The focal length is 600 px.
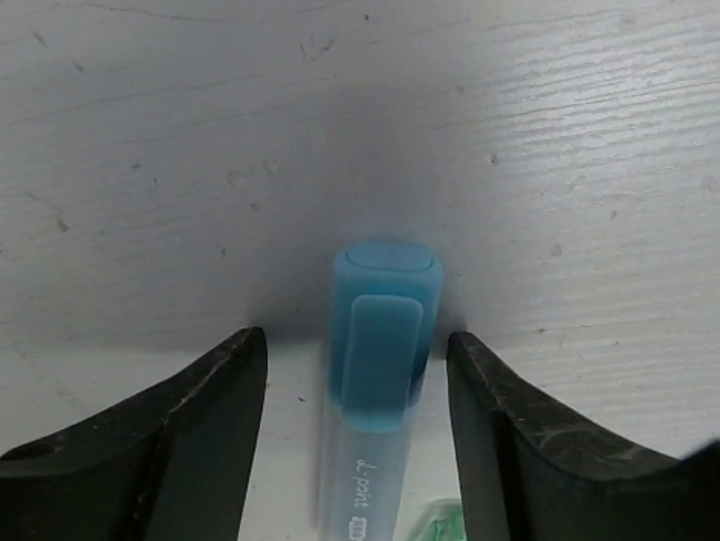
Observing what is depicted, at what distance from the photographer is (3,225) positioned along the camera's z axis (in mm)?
134

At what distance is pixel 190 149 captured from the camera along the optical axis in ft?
0.399

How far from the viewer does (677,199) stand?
0.124m

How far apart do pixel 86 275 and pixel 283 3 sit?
78mm

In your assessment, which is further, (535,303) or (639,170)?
(535,303)

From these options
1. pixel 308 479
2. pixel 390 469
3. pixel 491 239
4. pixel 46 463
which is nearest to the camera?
pixel 46 463

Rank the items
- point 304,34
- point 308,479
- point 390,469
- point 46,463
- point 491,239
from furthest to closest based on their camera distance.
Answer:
point 308,479
point 390,469
point 491,239
point 304,34
point 46,463

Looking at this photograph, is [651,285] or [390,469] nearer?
[651,285]

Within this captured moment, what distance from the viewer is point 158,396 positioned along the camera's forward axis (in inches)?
3.94

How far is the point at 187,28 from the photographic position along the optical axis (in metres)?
0.108

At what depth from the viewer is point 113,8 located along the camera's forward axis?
4.21 inches

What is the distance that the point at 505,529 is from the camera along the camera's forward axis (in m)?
0.077

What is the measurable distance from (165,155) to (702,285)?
0.122m

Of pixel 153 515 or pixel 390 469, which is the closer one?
pixel 153 515

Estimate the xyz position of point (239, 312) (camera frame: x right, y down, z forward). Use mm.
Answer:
(-29, 10, 146)

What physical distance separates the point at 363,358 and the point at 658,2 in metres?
0.087

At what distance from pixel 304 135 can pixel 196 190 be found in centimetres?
2.7

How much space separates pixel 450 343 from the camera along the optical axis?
13.9cm

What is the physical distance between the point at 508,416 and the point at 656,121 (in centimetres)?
6.7

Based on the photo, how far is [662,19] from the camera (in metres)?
0.104

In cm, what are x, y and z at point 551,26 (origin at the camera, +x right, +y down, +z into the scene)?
(3.4, -4.3, 10.5)

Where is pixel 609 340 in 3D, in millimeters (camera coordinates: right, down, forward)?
(62, 17, 146)

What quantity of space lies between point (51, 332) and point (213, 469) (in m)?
0.073
